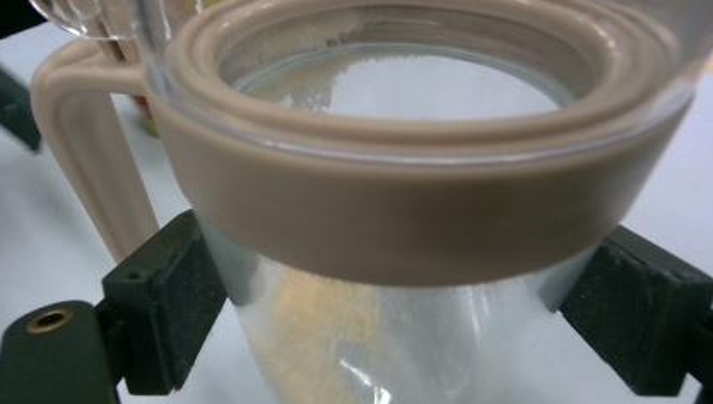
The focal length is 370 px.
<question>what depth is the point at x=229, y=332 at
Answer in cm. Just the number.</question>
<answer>16.1</answer>
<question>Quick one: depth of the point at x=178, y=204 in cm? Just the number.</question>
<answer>21.4</answer>
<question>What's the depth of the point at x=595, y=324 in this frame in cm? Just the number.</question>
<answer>7.7</answer>
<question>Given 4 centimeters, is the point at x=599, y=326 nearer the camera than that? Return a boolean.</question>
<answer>False</answer>
